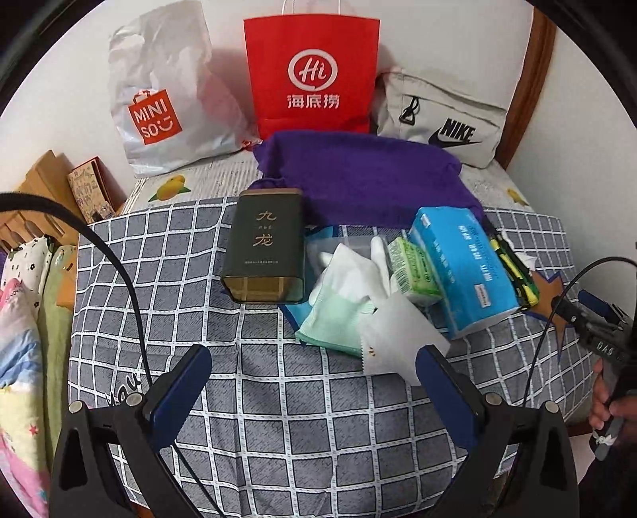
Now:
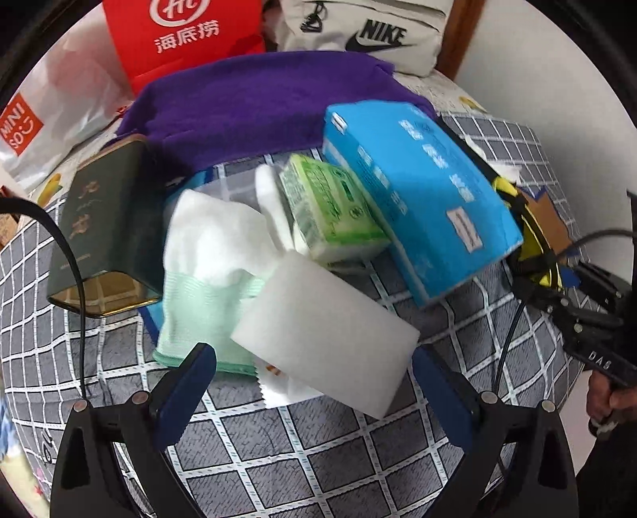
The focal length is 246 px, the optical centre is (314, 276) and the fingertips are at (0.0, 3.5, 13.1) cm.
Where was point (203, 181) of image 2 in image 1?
[332, 233]
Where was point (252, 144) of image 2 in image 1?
[365, 217]
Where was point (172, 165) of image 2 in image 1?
[311, 216]
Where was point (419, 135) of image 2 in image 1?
[468, 236]
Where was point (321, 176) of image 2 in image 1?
[413, 254]
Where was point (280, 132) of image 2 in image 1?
[386, 214]
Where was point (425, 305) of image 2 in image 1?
[455, 337]
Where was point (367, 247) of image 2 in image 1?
[430, 298]
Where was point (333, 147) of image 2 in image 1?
[417, 233]
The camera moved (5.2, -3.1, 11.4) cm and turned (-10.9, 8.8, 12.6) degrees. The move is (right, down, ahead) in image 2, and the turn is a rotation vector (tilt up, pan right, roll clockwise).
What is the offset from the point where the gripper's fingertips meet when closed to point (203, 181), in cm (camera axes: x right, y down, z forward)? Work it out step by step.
Same point in image 1: (332, 233)
Lens distortion: too large to triangulate
Depth ~ 18.3 cm
Right of the camera ~ -9.5 cm
Down from the camera ~ -8.1 cm
From the fingertips = (right, down, depth) - fingertips = (-9.5, -8.1, 18.3) - (0.0, 3.5, 13.1) = (-9.5, -11.6, 5.2) cm
Would closing now pinch that exact spot? no
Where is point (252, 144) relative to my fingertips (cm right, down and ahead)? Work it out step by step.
Same point in image 1: (365, 217)
Lens distortion: too large to triangulate
Depth ~ 18.2 cm
Right of the camera ~ -5.2 cm
Down from the camera ~ -11.2 cm
From the fingertips = (right, down, depth) - fingertips = (-5.2, -11.2, 18.2) - (0.0, 3.5, 13.1) = (-5.2, -14.7, 5.1) cm
Would closing now pinch that exact spot? no
